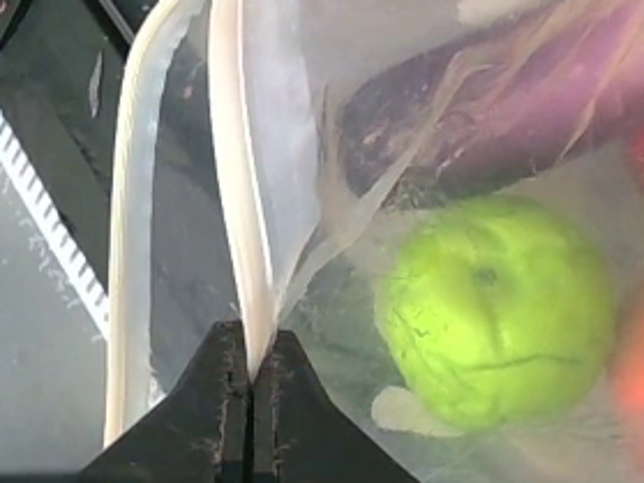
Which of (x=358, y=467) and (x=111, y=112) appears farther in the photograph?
(x=111, y=112)

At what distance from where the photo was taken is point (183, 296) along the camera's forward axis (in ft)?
1.559

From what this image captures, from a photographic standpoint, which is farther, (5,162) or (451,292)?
(5,162)

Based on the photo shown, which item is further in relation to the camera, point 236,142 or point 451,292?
point 451,292

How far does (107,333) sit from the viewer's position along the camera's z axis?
51.5 centimetres

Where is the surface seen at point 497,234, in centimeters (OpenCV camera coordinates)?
(4.8, -0.2, 25.1)

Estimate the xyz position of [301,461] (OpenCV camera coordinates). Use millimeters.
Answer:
(-2, 21, 89)

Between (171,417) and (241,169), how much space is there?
0.046 m

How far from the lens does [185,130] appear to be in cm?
46.2

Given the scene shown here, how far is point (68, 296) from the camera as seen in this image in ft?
1.755

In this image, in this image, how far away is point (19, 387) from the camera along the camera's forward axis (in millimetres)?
581

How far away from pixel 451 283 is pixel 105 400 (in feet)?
1.104

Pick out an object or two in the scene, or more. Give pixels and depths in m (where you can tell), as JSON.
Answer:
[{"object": "eggplant", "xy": [642, 31]}, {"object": "green apple", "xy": [495, 308], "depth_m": 0.245}, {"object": "zipper", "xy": [236, 77]}]

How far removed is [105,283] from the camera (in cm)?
51.0

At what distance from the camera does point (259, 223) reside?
13.3 cm

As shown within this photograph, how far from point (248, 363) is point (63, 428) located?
47.0 cm

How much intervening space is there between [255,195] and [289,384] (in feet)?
0.111

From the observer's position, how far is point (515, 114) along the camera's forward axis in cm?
26.5
